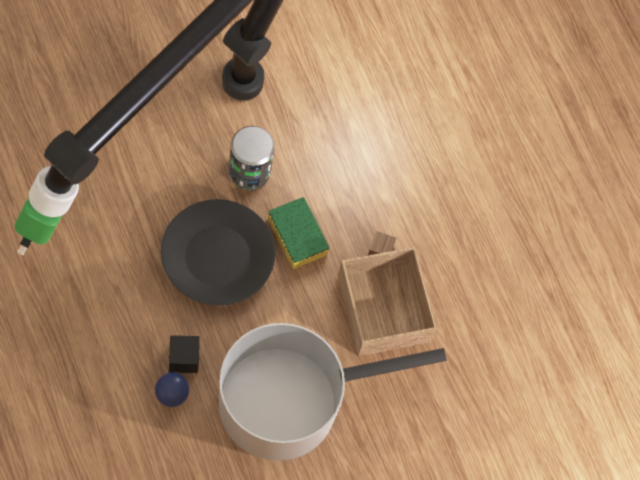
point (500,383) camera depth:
3.02 meters
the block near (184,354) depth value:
2.94 meters
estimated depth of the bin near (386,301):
3.06 meters
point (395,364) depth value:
2.88 meters
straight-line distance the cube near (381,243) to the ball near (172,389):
0.44 meters
